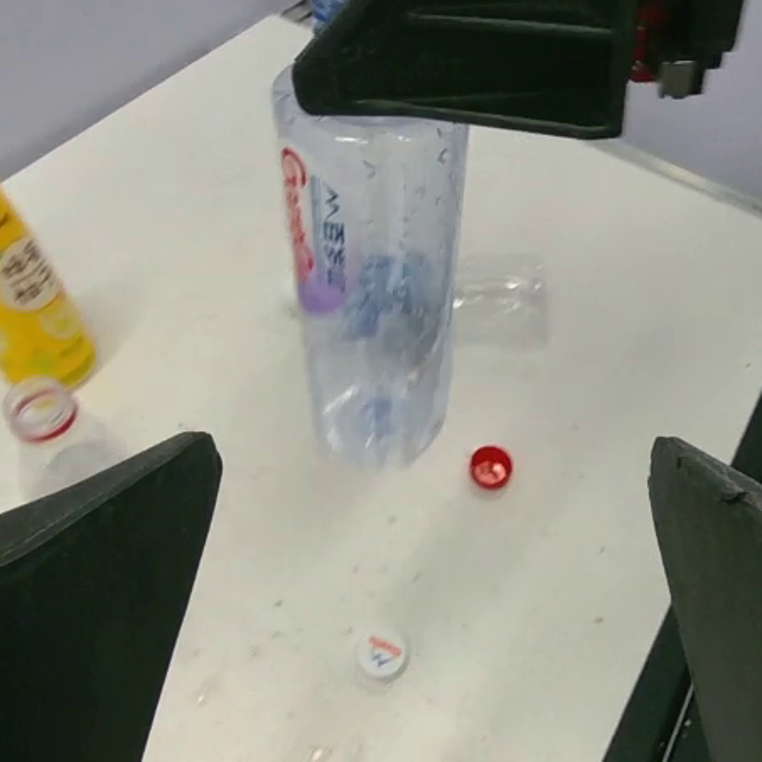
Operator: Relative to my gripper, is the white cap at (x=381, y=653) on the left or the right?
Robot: left
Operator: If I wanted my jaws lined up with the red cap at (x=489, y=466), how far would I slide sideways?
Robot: right by 2.8 centimetres
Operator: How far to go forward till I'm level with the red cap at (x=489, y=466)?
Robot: 20.7 centimetres
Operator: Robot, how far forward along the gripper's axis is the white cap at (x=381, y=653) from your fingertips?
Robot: 6.9 centimetres
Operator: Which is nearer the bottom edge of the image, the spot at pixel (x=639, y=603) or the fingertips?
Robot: the spot at pixel (x=639, y=603)
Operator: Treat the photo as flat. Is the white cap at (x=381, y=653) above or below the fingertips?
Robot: below
